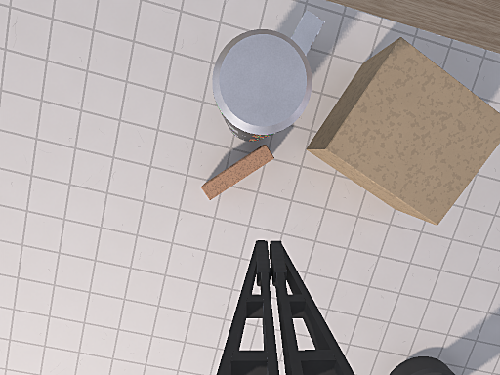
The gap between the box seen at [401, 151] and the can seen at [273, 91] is 0.041 meters.
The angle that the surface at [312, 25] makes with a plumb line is 90°.
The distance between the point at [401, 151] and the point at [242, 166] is 0.136 meters.
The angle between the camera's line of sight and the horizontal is 81°.
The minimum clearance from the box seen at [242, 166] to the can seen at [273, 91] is 0.006 meters.
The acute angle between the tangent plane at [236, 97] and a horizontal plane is 0°.
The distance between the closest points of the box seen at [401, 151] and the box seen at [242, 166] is 0.038 meters.
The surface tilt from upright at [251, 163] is 90°.
